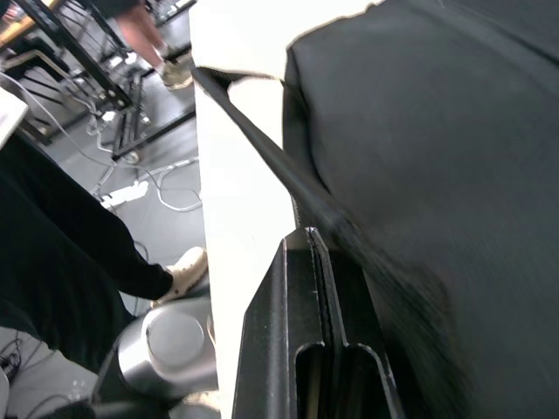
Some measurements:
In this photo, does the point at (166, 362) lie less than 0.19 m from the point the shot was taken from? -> nope
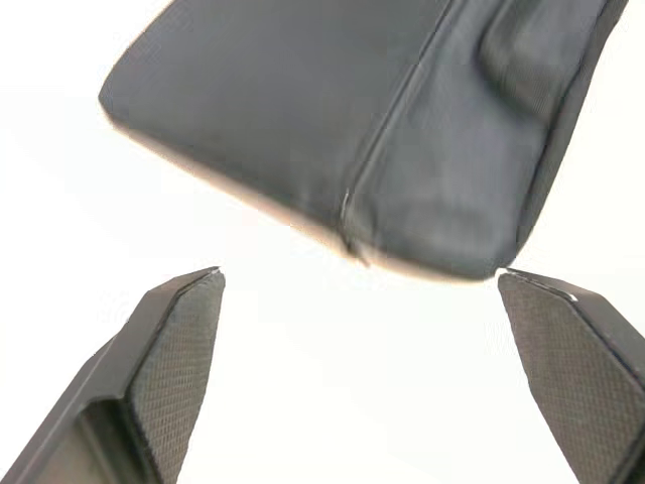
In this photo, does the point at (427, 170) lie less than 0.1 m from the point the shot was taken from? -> nope
